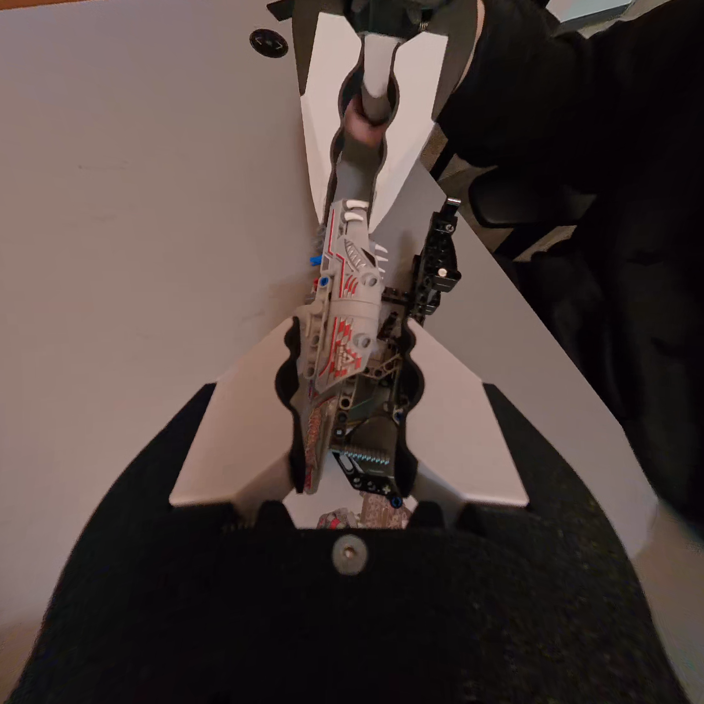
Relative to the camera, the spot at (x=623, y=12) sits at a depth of 209.1 cm.
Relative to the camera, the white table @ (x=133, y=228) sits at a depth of 20.9 cm.
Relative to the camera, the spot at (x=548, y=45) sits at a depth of 26.8 cm.
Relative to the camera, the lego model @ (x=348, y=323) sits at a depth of 13.8 cm.
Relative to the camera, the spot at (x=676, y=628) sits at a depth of 23.3 cm.
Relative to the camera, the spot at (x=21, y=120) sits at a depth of 20.8 cm.
